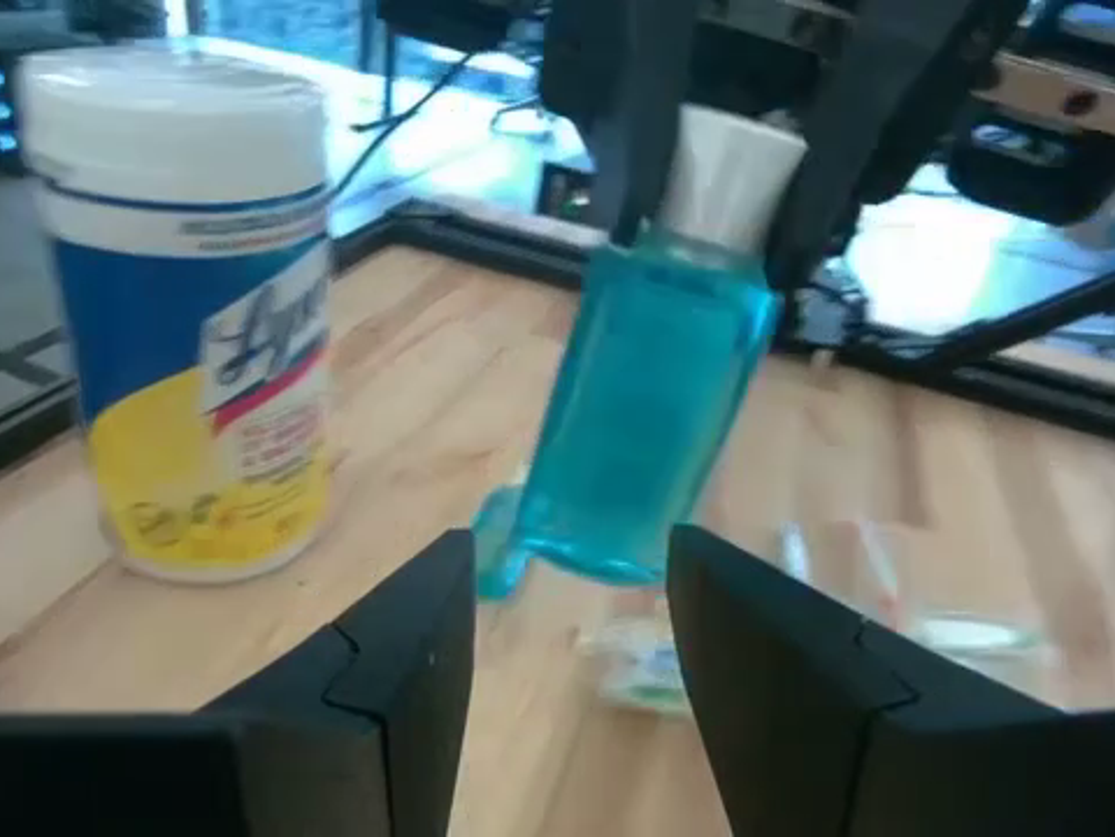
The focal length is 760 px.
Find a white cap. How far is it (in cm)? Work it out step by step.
Pixel: (742, 154)
Endpoints: (712, 242), (746, 118)
Span in the image = sqrt((746 - 712)**2 + (242 - 118)**2) = 129 px
Real span ~ 2.0 cm
Distance from the camera = focal length * real span / span in the image = 760 * 2.0 / 129 = 11.8 cm
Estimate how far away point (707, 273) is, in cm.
12.5
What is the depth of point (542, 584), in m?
0.38
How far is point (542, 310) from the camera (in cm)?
65.8
